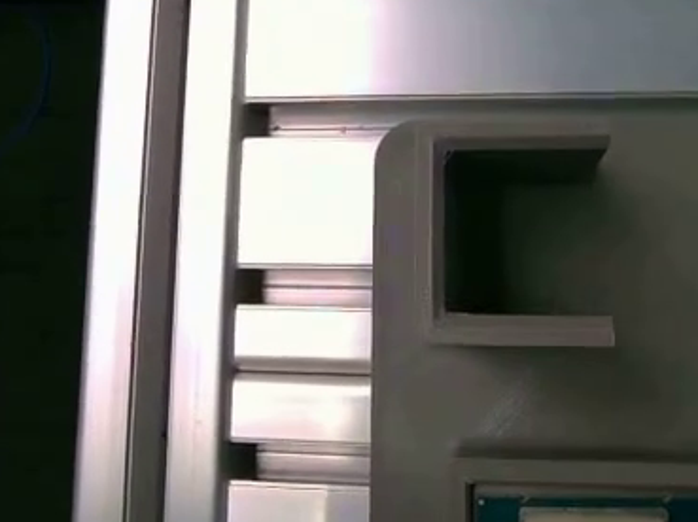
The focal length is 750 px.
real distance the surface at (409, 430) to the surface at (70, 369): 101 centimeters
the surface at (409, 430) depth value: 16 centimeters
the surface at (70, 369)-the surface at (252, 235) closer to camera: The surface at (252, 235)
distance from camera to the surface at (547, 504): 15 centimeters
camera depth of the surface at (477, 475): 15 centimeters
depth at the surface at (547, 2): 17 centimeters
